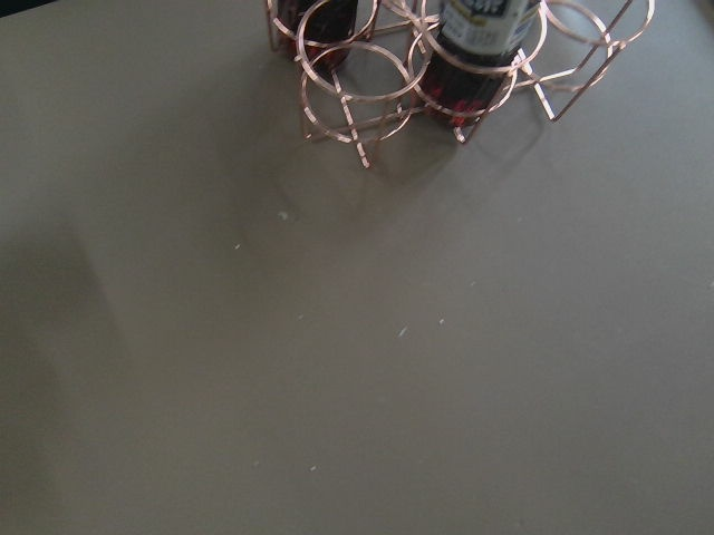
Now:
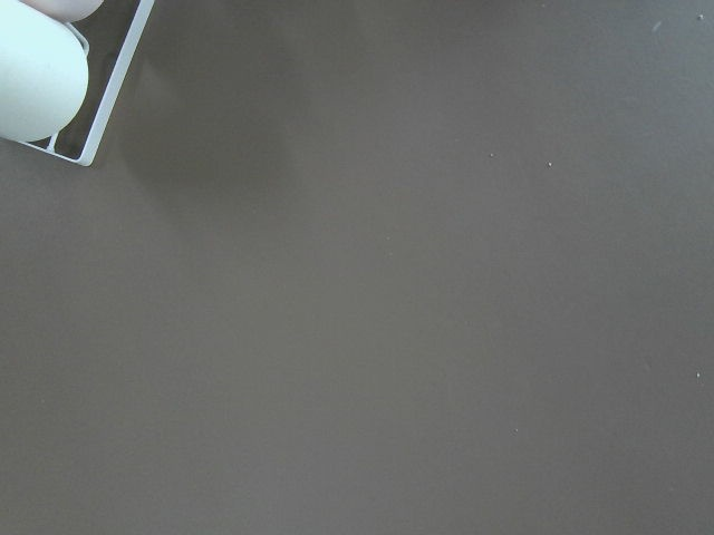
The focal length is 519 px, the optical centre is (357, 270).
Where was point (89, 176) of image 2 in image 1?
out of view
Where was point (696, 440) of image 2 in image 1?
out of view
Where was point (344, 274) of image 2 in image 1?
out of view
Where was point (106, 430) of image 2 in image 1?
out of view
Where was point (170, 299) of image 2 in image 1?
out of view
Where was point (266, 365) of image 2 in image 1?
out of view
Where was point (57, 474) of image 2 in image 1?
out of view
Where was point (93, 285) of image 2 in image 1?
out of view
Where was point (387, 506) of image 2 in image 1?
out of view
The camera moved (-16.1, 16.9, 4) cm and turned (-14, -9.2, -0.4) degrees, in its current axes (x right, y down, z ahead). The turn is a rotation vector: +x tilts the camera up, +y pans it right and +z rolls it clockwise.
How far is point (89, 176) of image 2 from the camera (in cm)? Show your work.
Same point in image 1: out of view, so can't triangulate
Depth ≈ 37.8 cm
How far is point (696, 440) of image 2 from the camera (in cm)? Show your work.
Same point in image 1: out of view, so can't triangulate
Depth ≈ 35.8 cm
